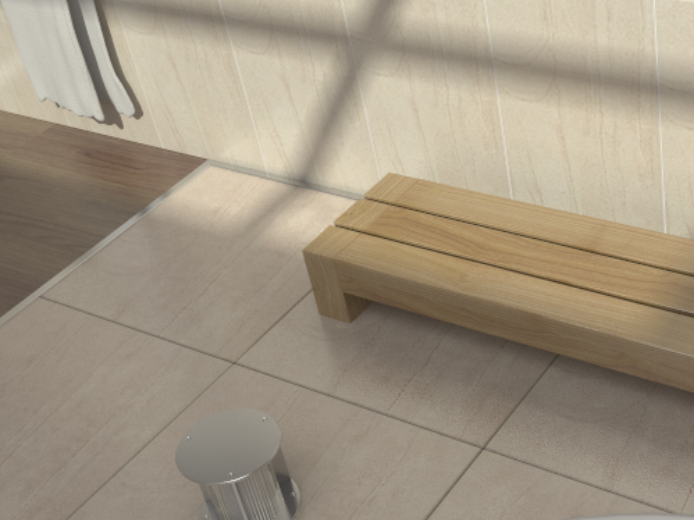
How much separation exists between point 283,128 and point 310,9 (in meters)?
0.31

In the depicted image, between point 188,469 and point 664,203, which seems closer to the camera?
point 188,469

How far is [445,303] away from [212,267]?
585 mm

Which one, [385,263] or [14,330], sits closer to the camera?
[385,263]

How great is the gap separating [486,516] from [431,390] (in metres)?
0.29

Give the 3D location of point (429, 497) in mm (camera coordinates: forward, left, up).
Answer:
(1763, -118, -342)

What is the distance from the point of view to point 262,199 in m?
2.53

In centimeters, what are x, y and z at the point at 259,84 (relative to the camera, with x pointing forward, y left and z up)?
(247, 17, 34)

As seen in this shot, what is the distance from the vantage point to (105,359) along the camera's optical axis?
2192 millimetres

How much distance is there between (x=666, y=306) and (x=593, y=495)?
1.00ft

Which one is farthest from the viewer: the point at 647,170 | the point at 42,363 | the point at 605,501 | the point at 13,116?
the point at 13,116

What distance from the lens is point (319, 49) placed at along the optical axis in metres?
2.31

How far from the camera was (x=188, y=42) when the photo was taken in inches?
99.5

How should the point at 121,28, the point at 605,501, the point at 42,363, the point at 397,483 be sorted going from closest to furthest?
the point at 605,501 → the point at 397,483 → the point at 42,363 → the point at 121,28

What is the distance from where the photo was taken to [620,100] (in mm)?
1949

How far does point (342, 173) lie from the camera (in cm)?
247

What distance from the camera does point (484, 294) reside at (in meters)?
1.90

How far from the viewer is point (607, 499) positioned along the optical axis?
66.4 inches

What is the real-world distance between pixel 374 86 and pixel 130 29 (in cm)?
62

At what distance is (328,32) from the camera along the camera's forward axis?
7.44ft

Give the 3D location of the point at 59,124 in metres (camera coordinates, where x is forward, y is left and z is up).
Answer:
(2.99, 0.67, 0.32)

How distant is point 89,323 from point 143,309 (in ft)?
0.33

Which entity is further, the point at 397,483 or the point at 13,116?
the point at 13,116
